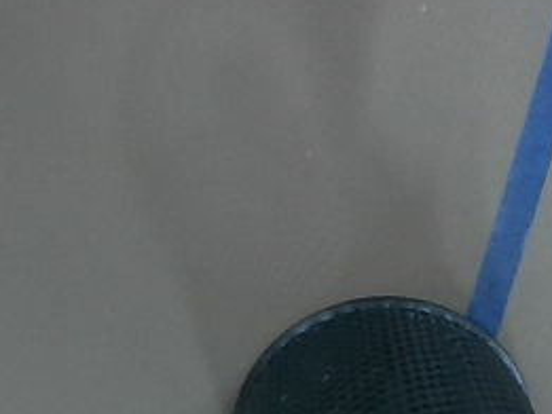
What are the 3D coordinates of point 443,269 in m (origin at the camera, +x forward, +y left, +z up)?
(0.262, -0.045, -0.017)

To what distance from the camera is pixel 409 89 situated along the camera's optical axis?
0.814ft

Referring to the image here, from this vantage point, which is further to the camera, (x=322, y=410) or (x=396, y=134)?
(x=396, y=134)

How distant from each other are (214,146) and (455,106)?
63 millimetres

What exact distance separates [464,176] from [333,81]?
43 mm

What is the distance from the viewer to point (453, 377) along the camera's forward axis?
0.761ft

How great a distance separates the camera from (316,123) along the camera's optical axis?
25.1 centimetres

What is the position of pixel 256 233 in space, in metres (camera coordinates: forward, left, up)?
(0.260, 0.005, -0.007)

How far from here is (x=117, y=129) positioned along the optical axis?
252mm

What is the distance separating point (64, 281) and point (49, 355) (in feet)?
0.07

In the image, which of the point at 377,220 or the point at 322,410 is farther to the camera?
the point at 377,220

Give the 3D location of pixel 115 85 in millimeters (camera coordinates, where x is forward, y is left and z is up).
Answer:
(249, 41, 31)

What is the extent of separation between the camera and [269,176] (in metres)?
0.26

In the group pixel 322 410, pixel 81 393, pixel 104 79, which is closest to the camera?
pixel 322 410

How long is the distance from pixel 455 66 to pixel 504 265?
0.06 metres

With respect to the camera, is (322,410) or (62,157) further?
(62,157)

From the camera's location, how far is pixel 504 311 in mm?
266

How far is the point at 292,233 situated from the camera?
26.0 centimetres

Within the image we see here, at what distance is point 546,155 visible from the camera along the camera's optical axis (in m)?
0.25

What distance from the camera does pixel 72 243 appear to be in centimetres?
26.1

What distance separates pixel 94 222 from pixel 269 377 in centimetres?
6.1

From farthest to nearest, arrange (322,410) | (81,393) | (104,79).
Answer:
(81,393)
(104,79)
(322,410)
